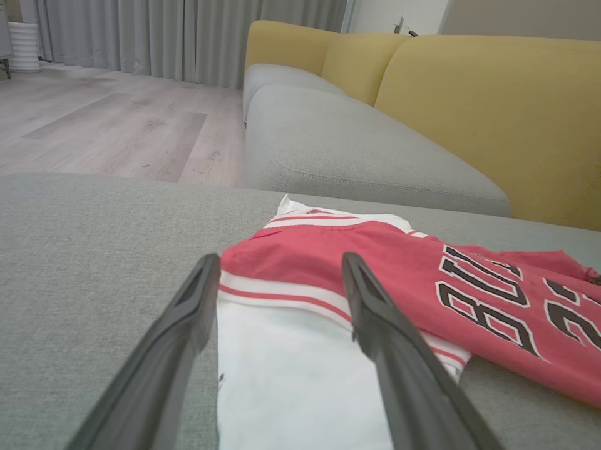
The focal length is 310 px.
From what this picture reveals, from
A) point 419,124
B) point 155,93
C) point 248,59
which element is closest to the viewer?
point 419,124

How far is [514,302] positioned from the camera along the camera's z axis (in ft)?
0.679

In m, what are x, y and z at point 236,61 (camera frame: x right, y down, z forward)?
(-0.673, -1.715, 3.201)

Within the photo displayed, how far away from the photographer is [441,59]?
3.600 feet

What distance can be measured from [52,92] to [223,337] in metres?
2.576

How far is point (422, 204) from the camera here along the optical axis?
620mm

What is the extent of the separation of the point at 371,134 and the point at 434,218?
45.1 cm

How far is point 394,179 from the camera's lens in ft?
2.006

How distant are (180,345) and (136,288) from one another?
0.141 metres

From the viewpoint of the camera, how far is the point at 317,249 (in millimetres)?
201

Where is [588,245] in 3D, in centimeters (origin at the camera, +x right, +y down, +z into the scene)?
(38.5, 2.7, 41.8)

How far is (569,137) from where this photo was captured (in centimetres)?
65.0

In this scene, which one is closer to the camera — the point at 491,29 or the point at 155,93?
the point at 491,29

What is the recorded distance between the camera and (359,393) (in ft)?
0.492

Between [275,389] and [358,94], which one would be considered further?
[358,94]

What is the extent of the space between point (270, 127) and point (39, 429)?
2.484 ft

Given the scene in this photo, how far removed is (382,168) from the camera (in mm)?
624

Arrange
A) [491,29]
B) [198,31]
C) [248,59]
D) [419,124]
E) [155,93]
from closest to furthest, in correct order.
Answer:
[419,124], [491,29], [155,93], [248,59], [198,31]

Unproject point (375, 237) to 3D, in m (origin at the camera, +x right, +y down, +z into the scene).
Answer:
(0.056, 0.010, 0.233)

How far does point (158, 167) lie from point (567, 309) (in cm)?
131.7

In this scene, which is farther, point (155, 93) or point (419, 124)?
point (155, 93)

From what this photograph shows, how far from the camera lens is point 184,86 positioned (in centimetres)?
289.1

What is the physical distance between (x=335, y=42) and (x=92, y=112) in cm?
175.4
